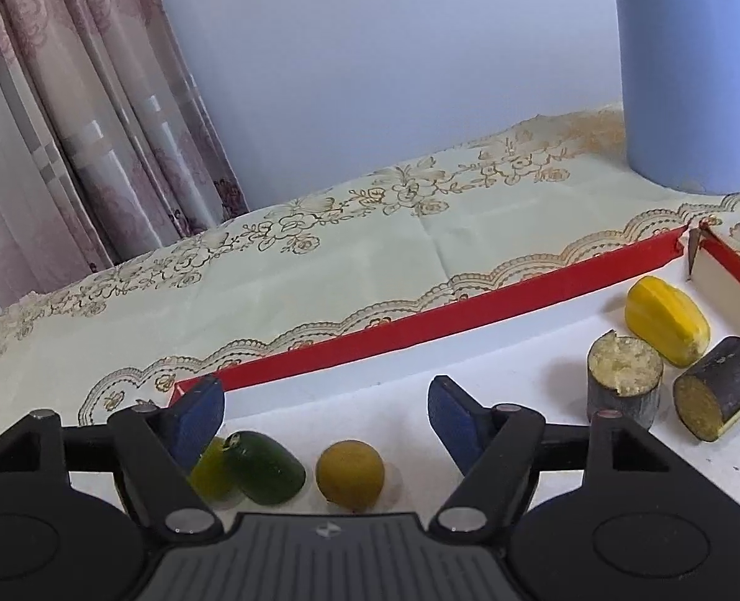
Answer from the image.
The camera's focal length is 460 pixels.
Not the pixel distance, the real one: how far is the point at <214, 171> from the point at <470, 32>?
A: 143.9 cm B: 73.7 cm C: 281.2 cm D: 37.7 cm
B
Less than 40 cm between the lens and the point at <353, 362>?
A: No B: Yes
B
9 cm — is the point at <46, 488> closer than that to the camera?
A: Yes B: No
A
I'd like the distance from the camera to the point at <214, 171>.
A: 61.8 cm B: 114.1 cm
B
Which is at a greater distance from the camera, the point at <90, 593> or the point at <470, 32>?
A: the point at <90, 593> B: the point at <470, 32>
B
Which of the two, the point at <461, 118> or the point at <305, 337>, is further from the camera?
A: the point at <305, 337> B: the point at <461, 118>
B
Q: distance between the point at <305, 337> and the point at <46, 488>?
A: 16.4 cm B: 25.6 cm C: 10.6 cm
B
